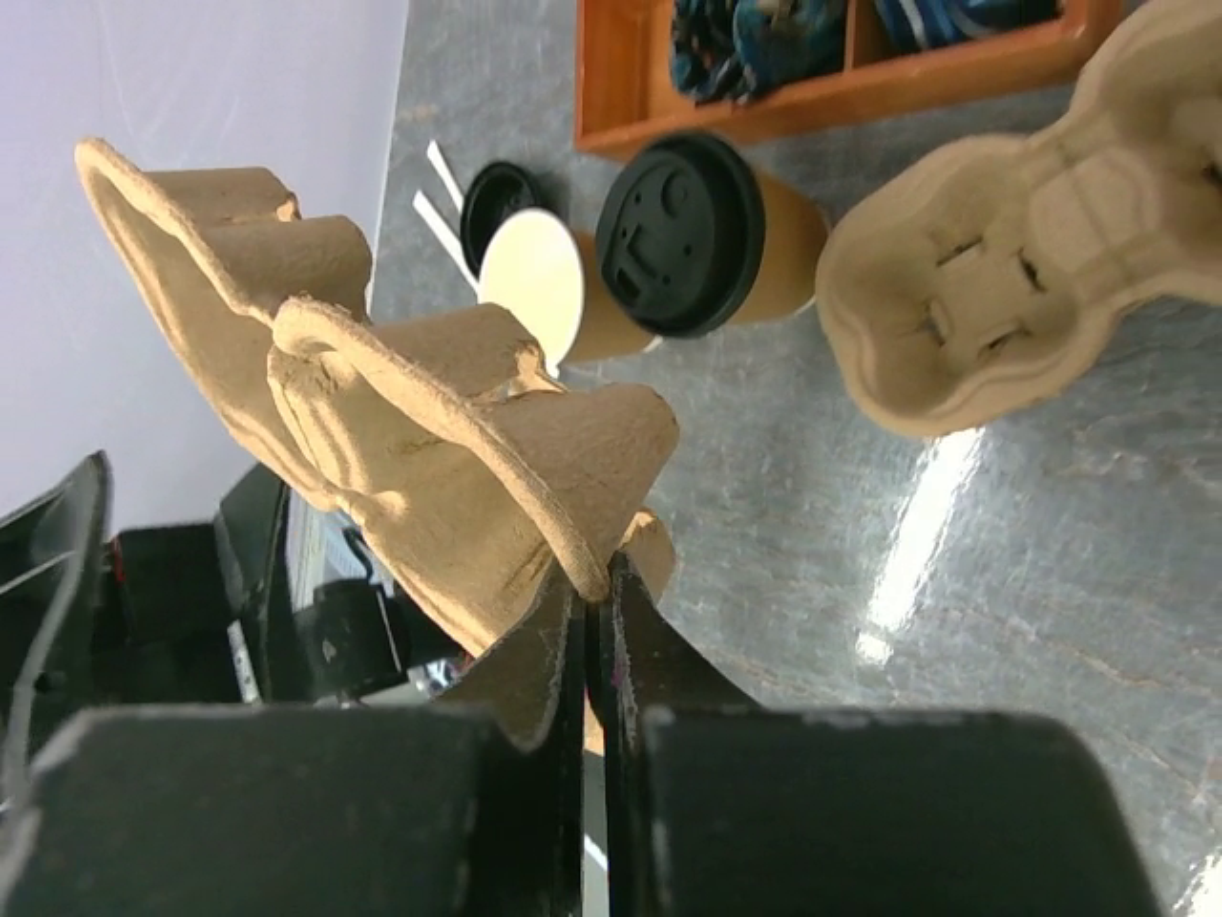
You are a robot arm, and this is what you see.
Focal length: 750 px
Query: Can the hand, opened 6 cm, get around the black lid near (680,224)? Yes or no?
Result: No.
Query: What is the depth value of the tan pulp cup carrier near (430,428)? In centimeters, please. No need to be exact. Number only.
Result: 13
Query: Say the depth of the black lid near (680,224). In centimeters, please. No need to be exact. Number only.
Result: 31
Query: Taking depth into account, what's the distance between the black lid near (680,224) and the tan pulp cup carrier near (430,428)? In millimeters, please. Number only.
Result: 217
